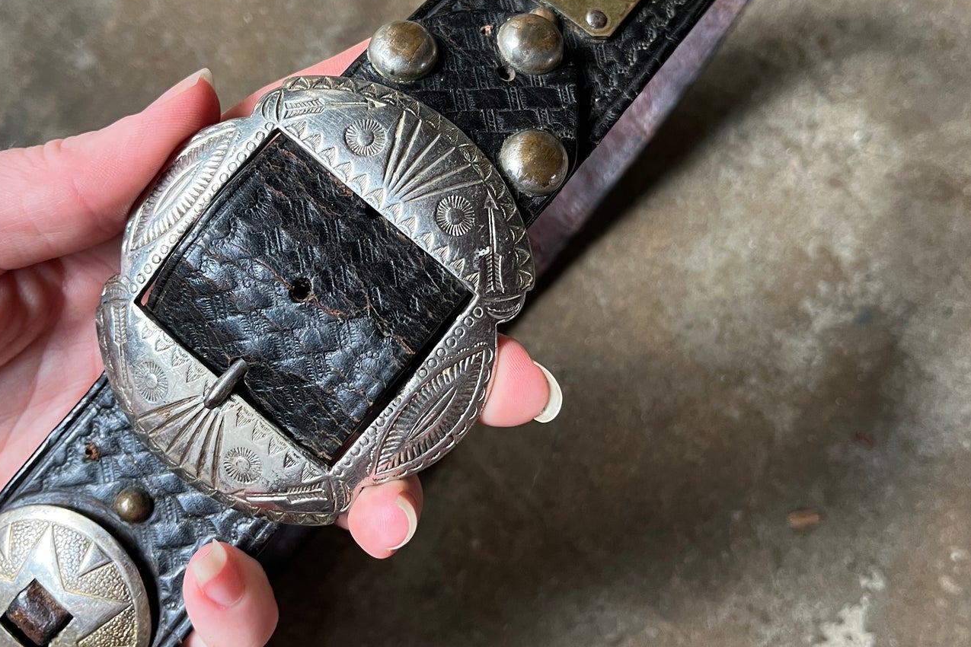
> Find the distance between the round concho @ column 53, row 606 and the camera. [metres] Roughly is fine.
0.24 meters
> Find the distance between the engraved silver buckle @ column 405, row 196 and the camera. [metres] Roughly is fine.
0.22 meters
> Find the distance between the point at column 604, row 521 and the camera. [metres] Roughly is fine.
0.30 meters
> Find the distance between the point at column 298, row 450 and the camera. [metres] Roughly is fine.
0.22 meters
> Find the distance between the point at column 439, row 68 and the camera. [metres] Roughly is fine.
0.24 meters
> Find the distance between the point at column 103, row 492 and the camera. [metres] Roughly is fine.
0.24 meters
